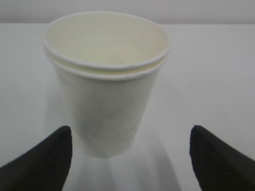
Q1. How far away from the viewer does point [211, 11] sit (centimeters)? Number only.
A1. 40.4

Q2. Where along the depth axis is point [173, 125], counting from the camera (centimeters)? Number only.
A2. 18.3

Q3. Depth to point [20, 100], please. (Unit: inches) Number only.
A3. 7.3

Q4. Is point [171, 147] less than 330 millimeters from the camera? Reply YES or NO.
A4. YES

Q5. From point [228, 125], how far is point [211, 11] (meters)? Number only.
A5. 0.297

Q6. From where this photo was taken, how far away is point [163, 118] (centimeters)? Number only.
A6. 18.9

